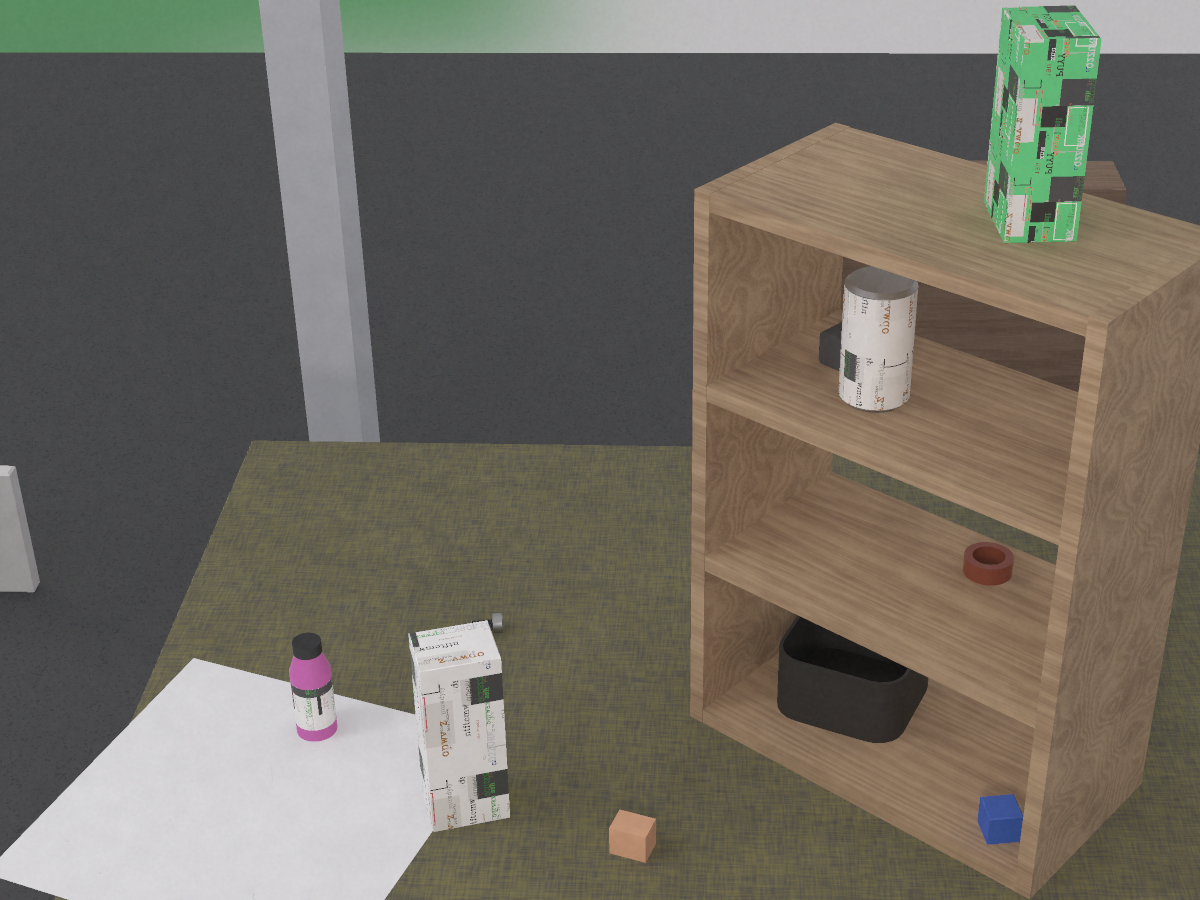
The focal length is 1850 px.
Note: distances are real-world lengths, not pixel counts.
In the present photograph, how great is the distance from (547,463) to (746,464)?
0.611 meters

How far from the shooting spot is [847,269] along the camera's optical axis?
10.901 feet

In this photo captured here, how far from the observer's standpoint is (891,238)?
1.567 meters

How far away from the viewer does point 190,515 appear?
3.704 meters

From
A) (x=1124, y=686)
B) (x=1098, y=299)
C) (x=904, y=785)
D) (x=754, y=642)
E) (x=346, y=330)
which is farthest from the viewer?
(x=346, y=330)

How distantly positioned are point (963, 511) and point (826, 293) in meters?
0.554

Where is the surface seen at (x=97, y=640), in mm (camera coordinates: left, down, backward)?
(910, 345, -3348)

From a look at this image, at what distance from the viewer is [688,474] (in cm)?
239.8

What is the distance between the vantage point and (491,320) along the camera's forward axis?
14.510 ft

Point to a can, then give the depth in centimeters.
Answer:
[877, 339], 166.3 centimeters

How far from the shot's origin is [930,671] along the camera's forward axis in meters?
1.704

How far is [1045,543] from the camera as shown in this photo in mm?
2245

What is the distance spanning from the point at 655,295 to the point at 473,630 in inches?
110.66

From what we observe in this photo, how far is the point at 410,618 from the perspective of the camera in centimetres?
213.7

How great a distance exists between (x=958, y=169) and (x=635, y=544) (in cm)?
73.4

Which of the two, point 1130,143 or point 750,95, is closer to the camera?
point 1130,143

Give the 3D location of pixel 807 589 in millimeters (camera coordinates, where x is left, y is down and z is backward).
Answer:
(-202, 136, -1804)

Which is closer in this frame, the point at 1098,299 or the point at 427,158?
the point at 1098,299
